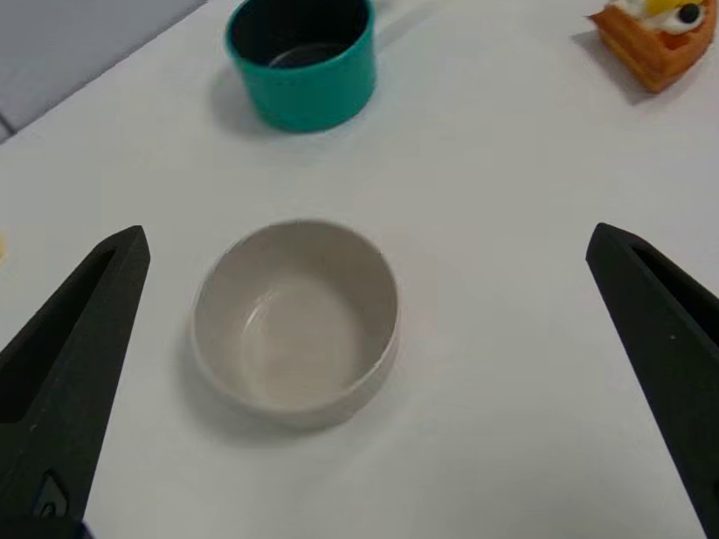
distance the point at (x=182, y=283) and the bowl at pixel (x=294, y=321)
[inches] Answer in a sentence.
A string stretched from the point at (x=182, y=283) to the bowl at pixel (x=294, y=321) would measure 3.6 inches.
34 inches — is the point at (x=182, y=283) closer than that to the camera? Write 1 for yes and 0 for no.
1
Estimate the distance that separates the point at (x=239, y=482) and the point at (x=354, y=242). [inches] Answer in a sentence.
The point at (x=239, y=482) and the point at (x=354, y=242) sit about 5.8 inches from each other.
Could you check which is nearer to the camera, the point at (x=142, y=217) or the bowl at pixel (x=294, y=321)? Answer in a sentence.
Of the point at (x=142, y=217) and the bowl at pixel (x=294, y=321), the one in front from the camera's view is the bowl at pixel (x=294, y=321).
